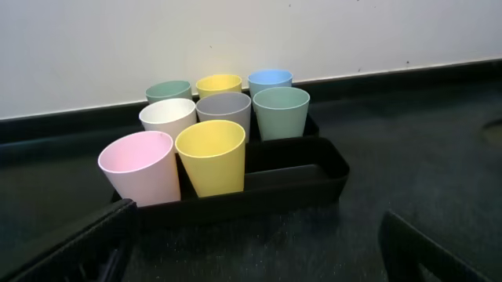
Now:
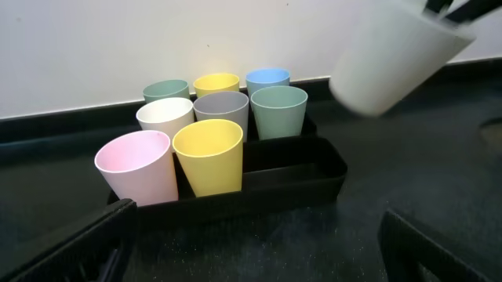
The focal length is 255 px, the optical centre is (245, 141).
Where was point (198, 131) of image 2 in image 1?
[201, 131]
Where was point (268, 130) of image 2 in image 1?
[270, 131]
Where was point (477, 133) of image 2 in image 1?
[479, 134]
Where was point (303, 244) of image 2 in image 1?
[305, 244]
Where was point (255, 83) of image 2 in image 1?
[257, 84]
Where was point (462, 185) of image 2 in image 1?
[464, 186]
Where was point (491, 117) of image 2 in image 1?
[494, 119]
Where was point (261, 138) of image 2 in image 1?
[263, 139]
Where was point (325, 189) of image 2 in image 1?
[327, 190]
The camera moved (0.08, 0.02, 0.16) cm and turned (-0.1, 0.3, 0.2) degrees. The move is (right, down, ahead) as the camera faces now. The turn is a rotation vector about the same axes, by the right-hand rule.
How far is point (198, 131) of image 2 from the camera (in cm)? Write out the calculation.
Match in image 1: (201, 131)
Lens distortion: small
Without the rotation = (201, 131) rotated by (0.1, -0.3, -0.2) degrees = (200, 131)
Shift in x = 200 - 198 = 2 px, too small to triangulate
Estimated depth ≈ 29.6 cm
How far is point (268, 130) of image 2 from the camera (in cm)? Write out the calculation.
Match in image 1: (270, 131)
Lens distortion: small
Without the rotation = (270, 131) rotated by (0.1, -0.3, -0.2) degrees = (269, 130)
Shift in x = 269 - 268 = 1 px, too small to triangulate
Estimated depth ≈ 35.2 cm
